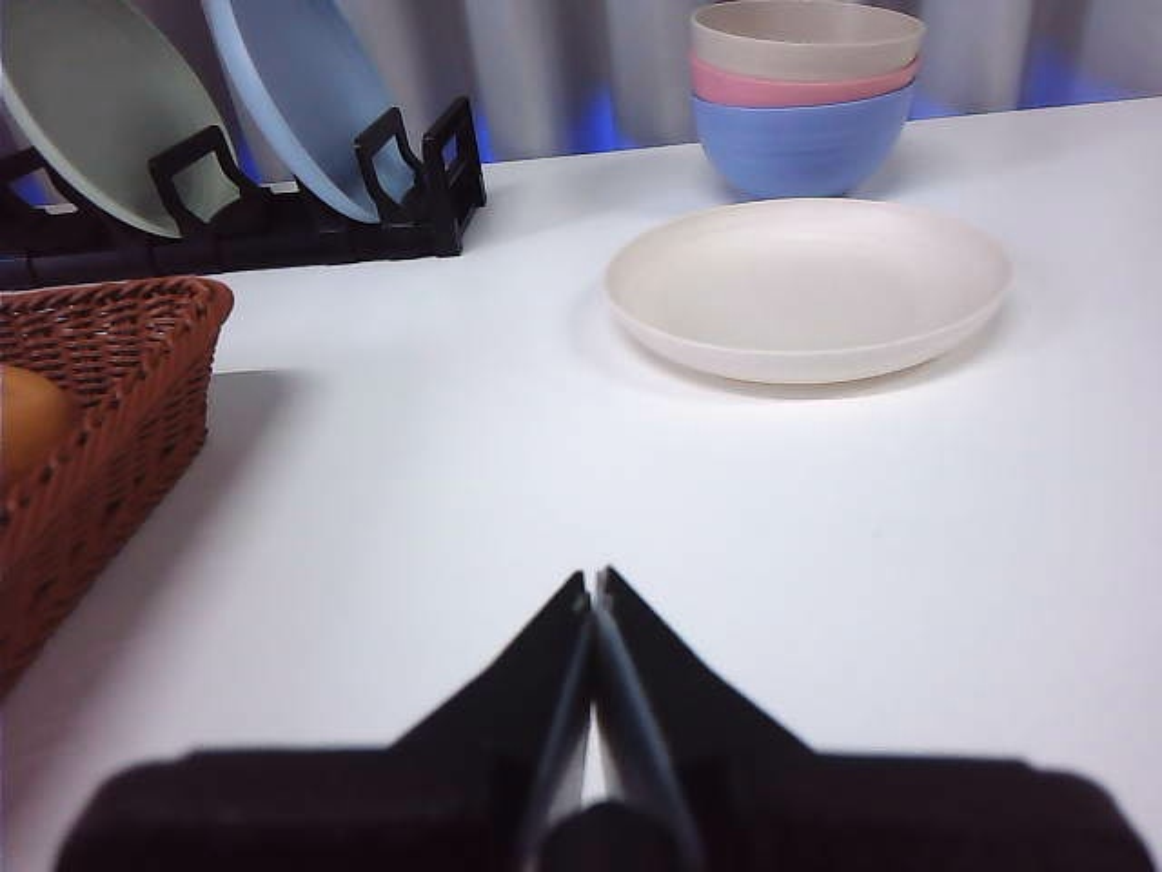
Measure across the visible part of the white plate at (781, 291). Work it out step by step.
True span ≈ 18.9 cm
Opposite edges: (609, 297), (1004, 285)
Span in the image = √((1004 − 609)² + (297 − 285)²) = 395 px
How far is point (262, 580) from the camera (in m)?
0.303
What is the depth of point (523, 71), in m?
0.714
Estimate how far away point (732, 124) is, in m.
0.520
